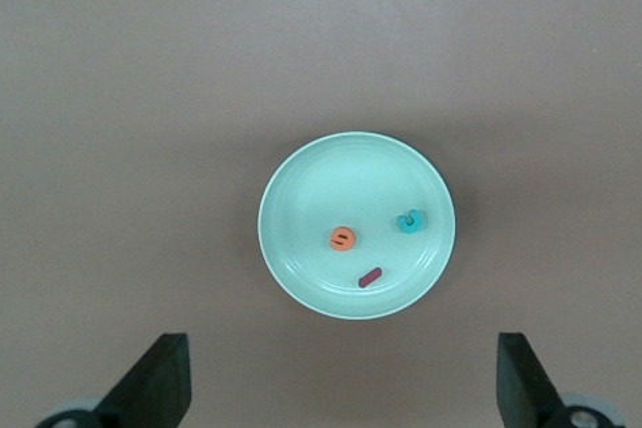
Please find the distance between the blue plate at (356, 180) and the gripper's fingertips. 375 millimetres
